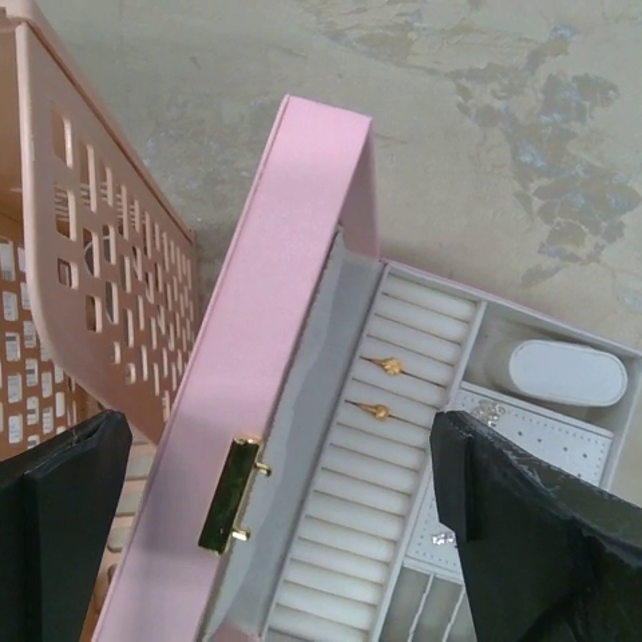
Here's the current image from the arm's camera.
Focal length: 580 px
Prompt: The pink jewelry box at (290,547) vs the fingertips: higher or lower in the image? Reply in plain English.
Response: The pink jewelry box at (290,547) is lower in the image.

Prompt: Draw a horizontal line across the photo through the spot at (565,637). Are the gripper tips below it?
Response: No.

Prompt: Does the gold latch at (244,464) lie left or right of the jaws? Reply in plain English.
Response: With respect to the fingers, the gold latch at (244,464) is located on the left.

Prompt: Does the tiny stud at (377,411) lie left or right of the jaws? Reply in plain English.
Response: With respect to the fingers, the tiny stud at (377,411) is located on the right.

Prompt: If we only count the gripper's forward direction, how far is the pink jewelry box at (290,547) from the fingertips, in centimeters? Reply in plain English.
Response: The approach-axis offset between the TCP and the pink jewelry box at (290,547) is 4.6 cm.

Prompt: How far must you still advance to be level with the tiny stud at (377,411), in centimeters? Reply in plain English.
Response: Along where the gripper points, the separation between its tips and the tiny stud at (377,411) is 10.9 cm.

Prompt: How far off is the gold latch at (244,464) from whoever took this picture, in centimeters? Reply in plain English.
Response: From the viewpoint of this photo, the gold latch at (244,464) is 15.4 cm away.

